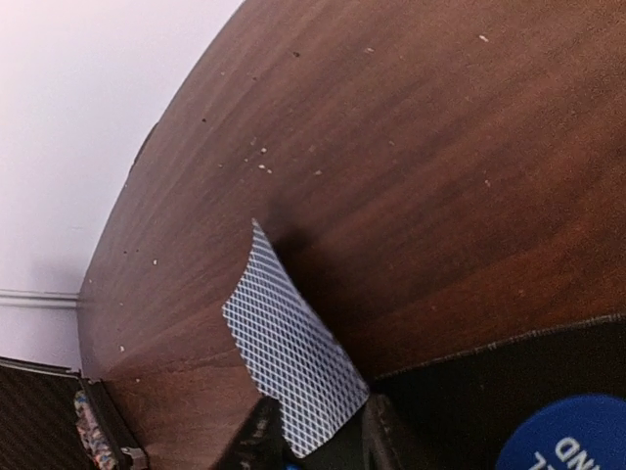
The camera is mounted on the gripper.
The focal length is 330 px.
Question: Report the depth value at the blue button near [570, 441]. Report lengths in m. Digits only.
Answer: 0.055

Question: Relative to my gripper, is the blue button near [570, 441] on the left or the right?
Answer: right

